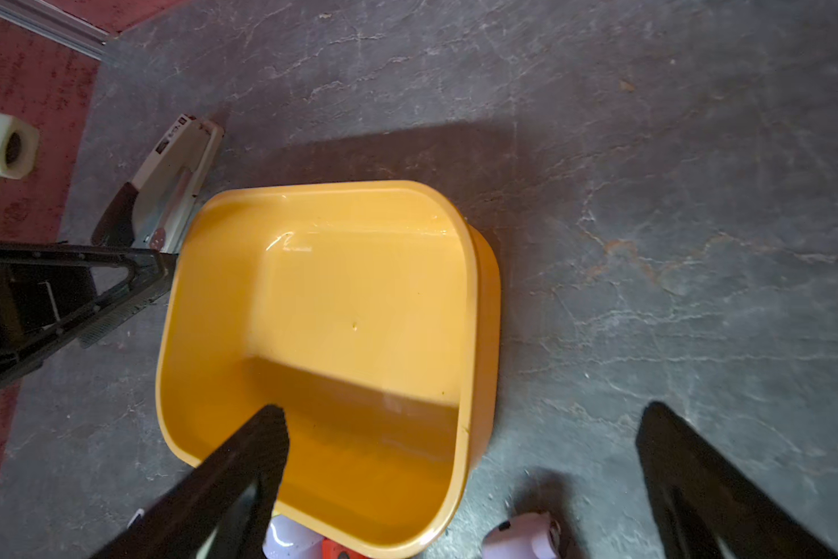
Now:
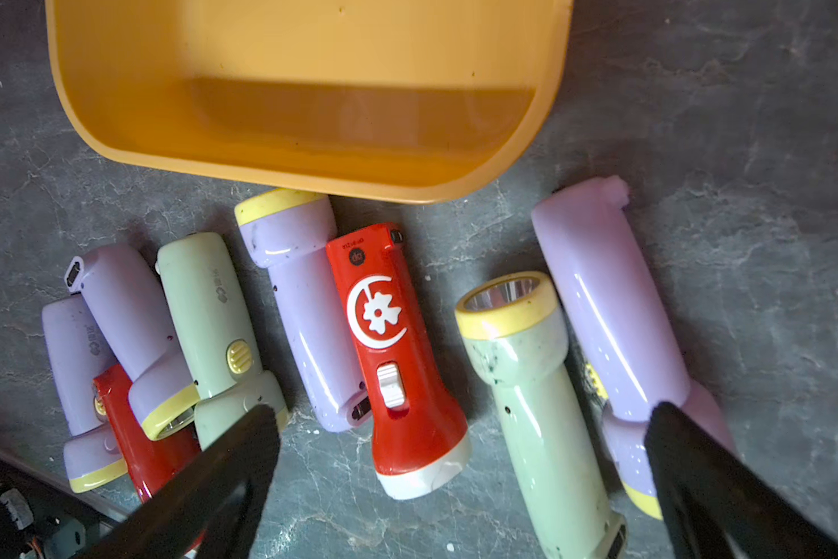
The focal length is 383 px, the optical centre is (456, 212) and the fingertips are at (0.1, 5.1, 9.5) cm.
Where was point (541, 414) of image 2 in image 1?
out of view
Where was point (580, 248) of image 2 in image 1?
out of view
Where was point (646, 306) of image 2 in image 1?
out of view
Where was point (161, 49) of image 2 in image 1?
[231, 343]
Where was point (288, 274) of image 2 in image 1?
out of view
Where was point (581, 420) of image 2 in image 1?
out of view
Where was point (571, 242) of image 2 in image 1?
out of view
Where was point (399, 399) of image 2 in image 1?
out of view
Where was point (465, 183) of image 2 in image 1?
[419, 544]
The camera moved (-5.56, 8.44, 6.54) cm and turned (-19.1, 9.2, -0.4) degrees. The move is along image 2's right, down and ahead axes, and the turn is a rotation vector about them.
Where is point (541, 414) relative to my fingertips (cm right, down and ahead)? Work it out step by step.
In image 1: out of view, so can't triangulate
Depth ≈ 16.1 cm
Right of the camera ≈ 3.6 cm
Down from the camera ≈ 7.9 cm
Offset = (right, down, depth) − fingertips = (3.6, 7.9, 16.1) − (0.1, 5.1, 9.5) = (3.5, 2.8, 6.6) cm
Between the fingers? no
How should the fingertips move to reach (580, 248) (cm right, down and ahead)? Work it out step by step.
In image 1: out of view, so can't triangulate
Depth ≈ 15.1 cm
Right of the camera = (x − centre x) × depth / focal length = (580 − 456) × 15.1 / 383 = 4.9 cm
Down from the camera = (y − centre y) × depth / focal length = (248 − 212) × 15.1 / 383 = 1.4 cm
Offset = (right, down, depth) − fingertips = (4.9, 1.4, 15.1) − (0.1, 5.1, 9.5) = (4.8, -3.7, 5.6) cm
Between the fingers? no
